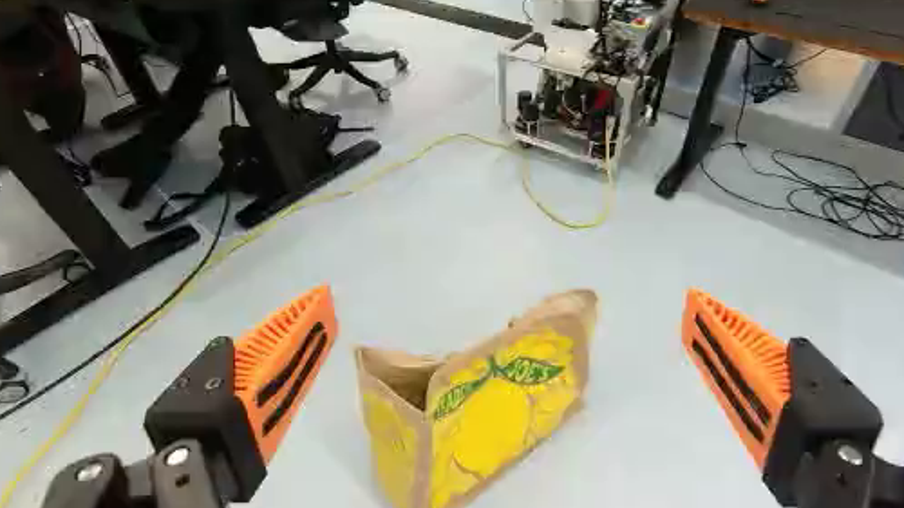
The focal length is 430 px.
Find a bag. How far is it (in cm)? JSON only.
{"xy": [454, 418], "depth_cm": 78.7}
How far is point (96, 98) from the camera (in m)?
2.051
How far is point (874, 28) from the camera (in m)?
1.044
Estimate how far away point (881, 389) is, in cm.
101.3
